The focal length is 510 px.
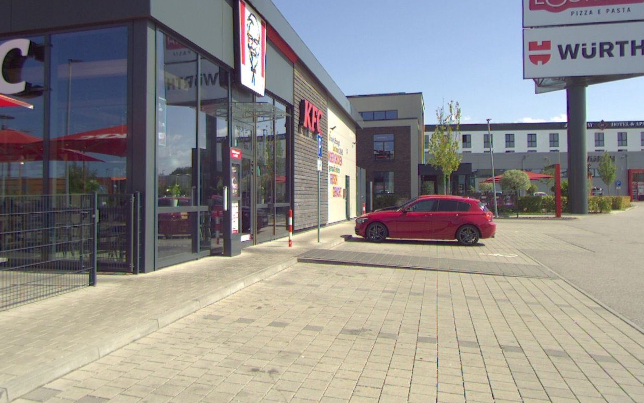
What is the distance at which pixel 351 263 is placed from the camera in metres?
10.4

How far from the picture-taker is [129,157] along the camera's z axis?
8244 millimetres

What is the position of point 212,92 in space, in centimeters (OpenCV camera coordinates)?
(-931, -885, 4222)

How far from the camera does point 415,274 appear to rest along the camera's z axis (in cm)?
925

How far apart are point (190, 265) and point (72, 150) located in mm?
8867

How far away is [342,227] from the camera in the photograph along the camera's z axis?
1898cm

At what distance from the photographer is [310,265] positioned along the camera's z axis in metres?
9.94

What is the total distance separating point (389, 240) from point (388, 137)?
26370mm

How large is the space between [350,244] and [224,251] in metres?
4.52

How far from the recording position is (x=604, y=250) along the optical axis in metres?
14.2

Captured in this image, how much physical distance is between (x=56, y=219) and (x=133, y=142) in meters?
10.2

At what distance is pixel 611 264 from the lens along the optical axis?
11392mm

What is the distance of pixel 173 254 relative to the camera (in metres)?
9.24

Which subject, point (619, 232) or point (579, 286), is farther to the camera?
point (619, 232)

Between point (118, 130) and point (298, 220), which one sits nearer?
point (118, 130)

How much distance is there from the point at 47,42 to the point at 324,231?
10.5m

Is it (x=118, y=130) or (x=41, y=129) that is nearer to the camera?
(x=41, y=129)

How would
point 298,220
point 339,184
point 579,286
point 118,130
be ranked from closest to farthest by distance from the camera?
point 579,286 < point 118,130 < point 298,220 < point 339,184

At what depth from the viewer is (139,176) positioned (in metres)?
8.24

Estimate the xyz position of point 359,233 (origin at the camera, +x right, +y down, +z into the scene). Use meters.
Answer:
(1.26, 1.04, 17.93)

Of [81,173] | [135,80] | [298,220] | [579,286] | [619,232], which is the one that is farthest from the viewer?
[81,173]

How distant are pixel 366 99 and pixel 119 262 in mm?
38430

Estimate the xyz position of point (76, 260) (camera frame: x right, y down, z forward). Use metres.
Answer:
(-4.20, 0.97, 8.45)
